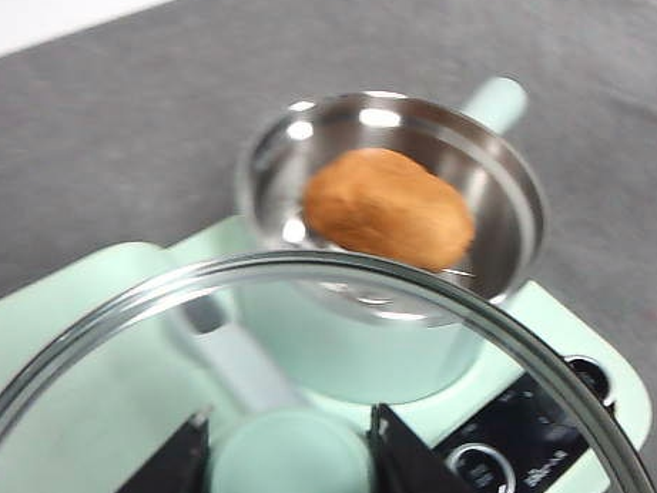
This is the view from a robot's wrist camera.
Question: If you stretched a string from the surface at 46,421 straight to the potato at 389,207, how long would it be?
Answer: 19.4cm.

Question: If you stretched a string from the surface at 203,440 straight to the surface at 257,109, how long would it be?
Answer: 48.4cm.

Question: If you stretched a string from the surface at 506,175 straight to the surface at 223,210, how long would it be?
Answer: 21.7cm.

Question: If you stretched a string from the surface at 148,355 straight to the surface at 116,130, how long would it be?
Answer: 27.5cm.

